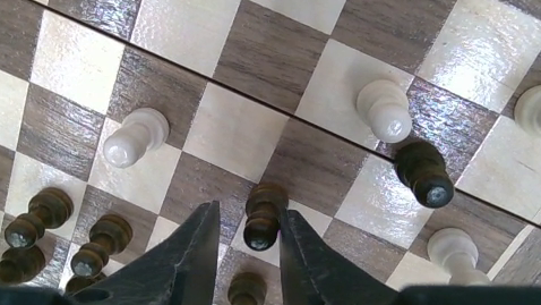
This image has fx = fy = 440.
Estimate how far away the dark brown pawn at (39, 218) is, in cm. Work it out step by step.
True size ≈ 2.8 cm
Endpoints: (11, 247), (64, 193)
Size in pixels = √((64 - 11)² + (247 - 193)²) = 76 px
Depth = focal length × true size / size in pixels = 440 × 2.8 / 76 = 16.2 cm
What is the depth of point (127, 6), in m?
0.146
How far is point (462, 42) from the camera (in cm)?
13.7
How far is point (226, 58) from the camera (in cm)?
14.8
